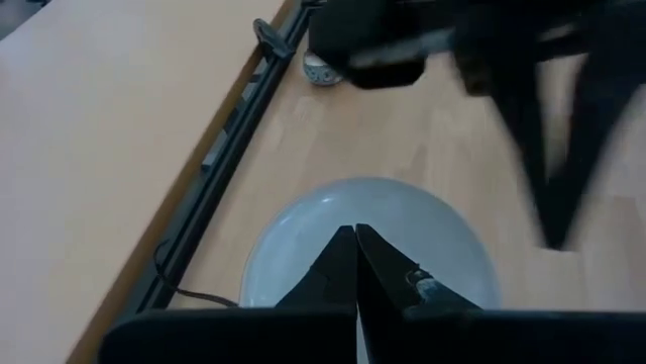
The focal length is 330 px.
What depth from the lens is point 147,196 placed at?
0.345 metres

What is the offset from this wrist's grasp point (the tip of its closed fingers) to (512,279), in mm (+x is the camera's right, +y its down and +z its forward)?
(138, 56, 147)

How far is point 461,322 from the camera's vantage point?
40 millimetres

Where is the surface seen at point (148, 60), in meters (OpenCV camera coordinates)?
(-0.279, -0.196, 0.511)

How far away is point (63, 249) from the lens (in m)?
0.330

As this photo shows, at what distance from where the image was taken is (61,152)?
1.391 feet

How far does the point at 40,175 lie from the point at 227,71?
0.268m

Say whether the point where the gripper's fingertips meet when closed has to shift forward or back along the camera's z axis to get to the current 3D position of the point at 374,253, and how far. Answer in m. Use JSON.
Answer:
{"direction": "back", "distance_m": 0.026}

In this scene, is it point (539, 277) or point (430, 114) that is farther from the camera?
point (430, 114)

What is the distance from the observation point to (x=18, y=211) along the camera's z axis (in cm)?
37.8

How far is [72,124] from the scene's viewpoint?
45.6 centimetres

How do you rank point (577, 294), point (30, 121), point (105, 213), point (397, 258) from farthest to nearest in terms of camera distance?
point (30, 121)
point (105, 213)
point (577, 294)
point (397, 258)

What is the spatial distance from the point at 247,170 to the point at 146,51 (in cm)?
32.2

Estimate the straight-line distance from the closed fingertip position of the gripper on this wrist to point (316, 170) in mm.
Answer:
258

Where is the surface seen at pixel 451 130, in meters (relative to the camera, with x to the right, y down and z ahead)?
(0.136, -0.058, 0.352)

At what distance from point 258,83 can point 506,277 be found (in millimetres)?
359

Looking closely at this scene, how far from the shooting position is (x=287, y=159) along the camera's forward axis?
38.0 centimetres

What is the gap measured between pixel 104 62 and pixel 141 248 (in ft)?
1.302

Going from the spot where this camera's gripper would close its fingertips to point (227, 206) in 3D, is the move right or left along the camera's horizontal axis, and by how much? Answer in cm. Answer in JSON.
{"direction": "left", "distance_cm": 11.7}

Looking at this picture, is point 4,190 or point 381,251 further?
point 4,190

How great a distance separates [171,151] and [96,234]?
115mm

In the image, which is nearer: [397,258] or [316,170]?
[397,258]

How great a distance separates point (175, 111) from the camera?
0.419 meters

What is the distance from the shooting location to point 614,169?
0.955ft

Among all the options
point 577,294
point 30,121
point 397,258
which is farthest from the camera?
point 30,121

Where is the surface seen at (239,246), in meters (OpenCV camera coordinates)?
(-0.086, 0.062, 0.327)

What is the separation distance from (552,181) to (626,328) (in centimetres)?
11.6
